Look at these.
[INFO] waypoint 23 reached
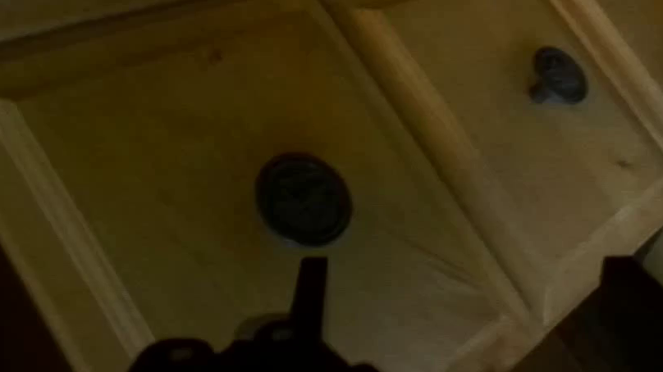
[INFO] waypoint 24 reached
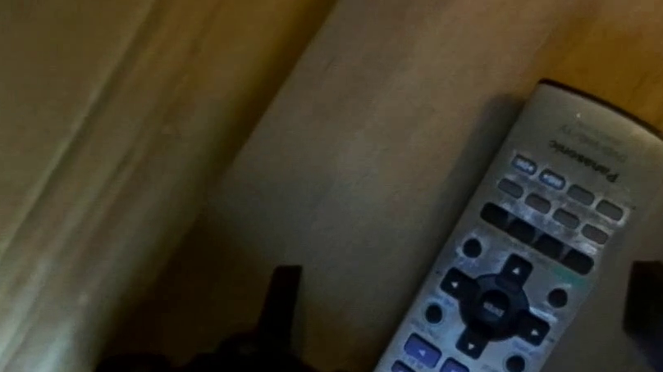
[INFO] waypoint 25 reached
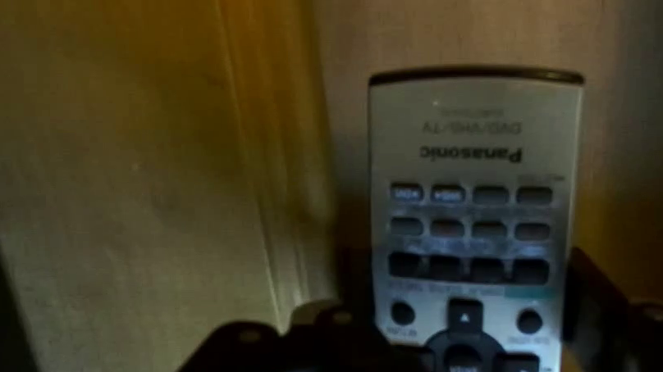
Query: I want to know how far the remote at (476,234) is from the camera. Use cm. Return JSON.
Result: {"estimate_cm": 14.4}
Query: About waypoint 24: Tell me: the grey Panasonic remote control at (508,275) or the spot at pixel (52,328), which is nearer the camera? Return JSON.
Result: {"estimate": "spot at pixel (52,328)"}
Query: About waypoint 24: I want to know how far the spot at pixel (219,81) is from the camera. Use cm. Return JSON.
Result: {"estimate_cm": 9.4}
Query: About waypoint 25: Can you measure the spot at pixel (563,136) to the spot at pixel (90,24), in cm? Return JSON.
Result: {"estimate_cm": 11.2}
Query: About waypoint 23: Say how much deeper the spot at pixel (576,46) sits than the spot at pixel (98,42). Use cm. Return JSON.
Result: {"estimate_cm": 11.4}
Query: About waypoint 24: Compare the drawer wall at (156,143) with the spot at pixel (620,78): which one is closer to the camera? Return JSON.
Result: {"estimate": "drawer wall at (156,143)"}
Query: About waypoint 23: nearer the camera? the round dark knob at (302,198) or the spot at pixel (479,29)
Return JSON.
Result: {"estimate": "round dark knob at (302,198)"}
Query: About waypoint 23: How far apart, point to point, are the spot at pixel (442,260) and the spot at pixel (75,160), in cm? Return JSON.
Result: {"estimate_cm": 13.4}
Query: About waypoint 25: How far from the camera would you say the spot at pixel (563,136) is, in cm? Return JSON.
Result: {"estimate_cm": 13.6}
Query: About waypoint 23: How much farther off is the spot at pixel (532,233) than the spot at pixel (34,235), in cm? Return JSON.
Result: {"estimate_cm": 8.1}
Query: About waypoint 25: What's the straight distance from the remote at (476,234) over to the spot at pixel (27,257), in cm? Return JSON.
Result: {"estimate_cm": 12.8}
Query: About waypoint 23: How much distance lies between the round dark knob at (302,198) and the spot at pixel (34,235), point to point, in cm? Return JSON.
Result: {"estimate_cm": 7.6}
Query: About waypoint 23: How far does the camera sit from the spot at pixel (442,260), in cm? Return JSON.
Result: {"estimate_cm": 23.2}
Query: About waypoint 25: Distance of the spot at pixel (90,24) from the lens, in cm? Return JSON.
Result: {"estimate_cm": 14.3}
